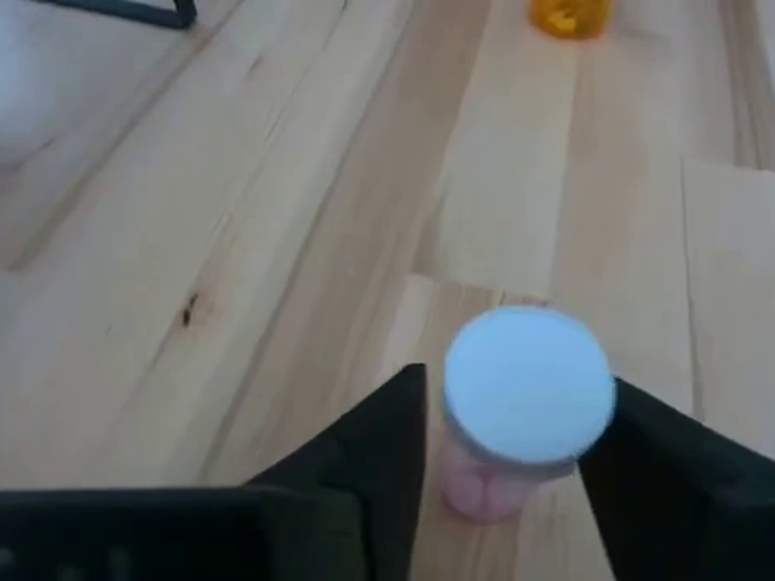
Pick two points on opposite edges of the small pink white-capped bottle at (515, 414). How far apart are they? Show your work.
True size ≈ 2.4 cm
Endpoints: (444, 413), (610, 416)
Size in pixels = √((610 - 444)² + (416 - 413)²) = 166 px
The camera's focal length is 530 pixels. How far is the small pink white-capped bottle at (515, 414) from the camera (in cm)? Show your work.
Depth = focal length · true size / size in pixels = 530 · 2.4 / 166 = 7.7 cm
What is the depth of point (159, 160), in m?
0.183
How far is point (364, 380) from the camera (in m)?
0.143
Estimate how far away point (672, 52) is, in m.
0.238
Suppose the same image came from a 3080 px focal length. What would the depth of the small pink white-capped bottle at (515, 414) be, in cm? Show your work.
Depth = focal length · true size / size in pixels = 3080 · 2.4 / 166 = 44.5 cm
